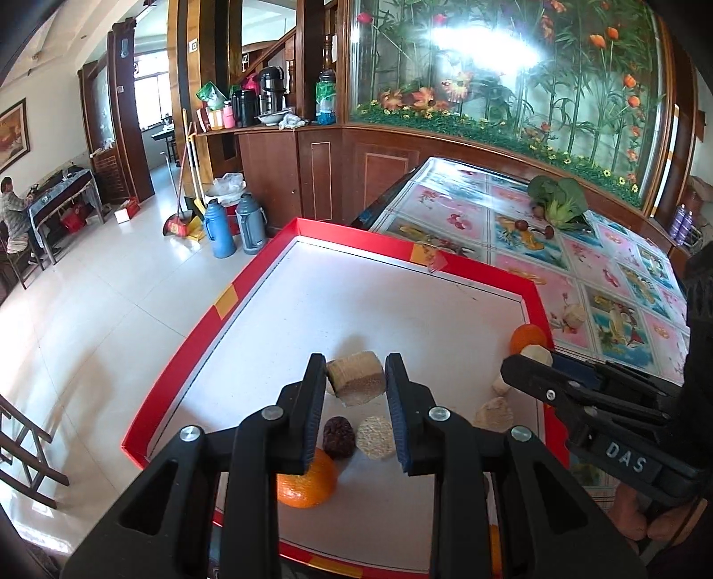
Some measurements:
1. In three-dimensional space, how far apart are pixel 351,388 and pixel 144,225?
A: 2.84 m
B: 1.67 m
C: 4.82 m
A
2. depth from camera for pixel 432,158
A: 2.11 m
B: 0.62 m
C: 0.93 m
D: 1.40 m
B
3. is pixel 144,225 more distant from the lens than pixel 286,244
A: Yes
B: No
A
